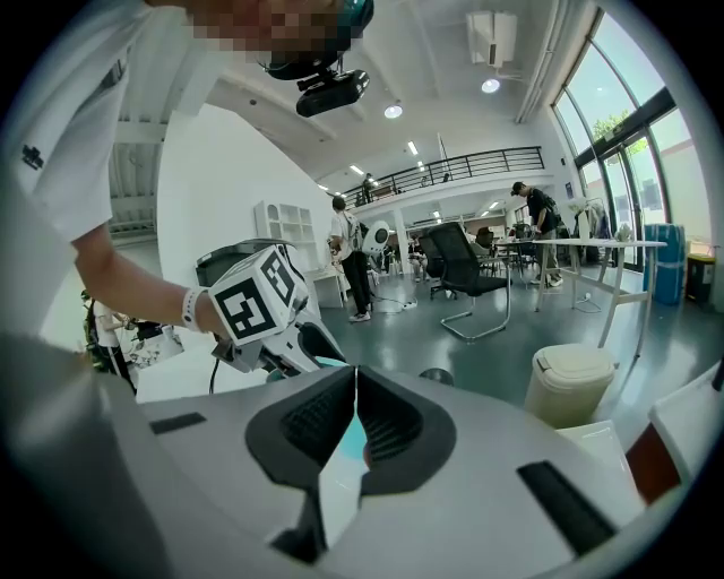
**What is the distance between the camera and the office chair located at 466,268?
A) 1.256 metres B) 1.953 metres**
A)

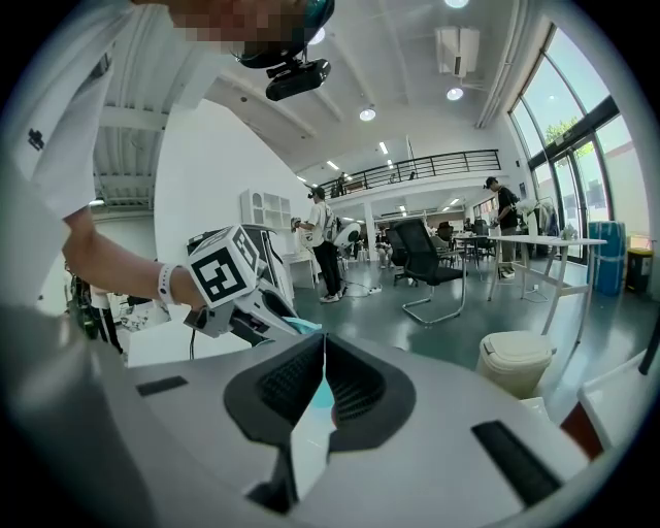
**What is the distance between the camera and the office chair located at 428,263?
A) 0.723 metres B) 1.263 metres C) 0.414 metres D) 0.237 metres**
B)

